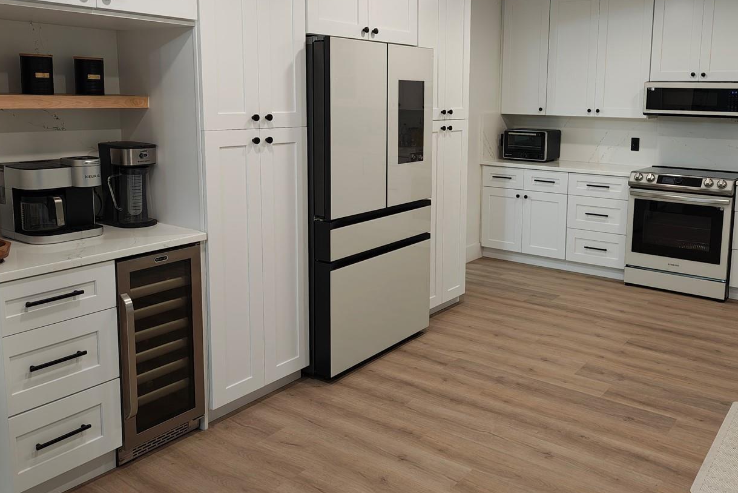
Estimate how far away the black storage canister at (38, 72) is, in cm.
274.6
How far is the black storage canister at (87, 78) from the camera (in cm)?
283.5
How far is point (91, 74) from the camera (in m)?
2.778
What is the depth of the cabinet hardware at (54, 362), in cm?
240.2
